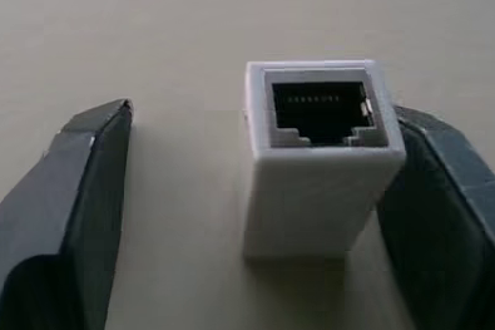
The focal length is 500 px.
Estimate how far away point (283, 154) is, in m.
0.072
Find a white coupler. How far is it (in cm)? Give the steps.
Location: (320, 153)
Edges: (253, 159), (405, 159)
Apparent size = 405 - 253 = 152 px
Physical size ≈ 2.2 cm
Depth = focal length · physical size / apparent size = 500 · 2.2 / 152 = 7.2 cm
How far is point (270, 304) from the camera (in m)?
0.089
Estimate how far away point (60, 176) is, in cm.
7.1
